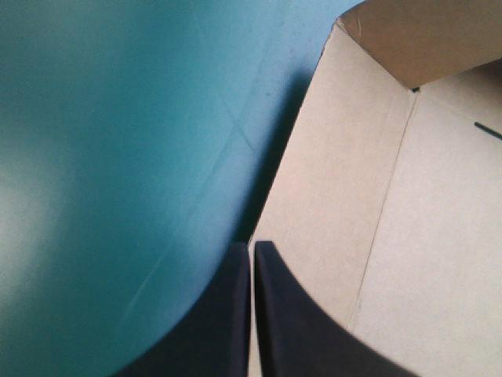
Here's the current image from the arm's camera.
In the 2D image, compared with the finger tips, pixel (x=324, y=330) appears lower.
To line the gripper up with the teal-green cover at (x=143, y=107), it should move 7 centimeters left and 2 centimeters up.
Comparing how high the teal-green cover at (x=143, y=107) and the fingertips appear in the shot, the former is higher.
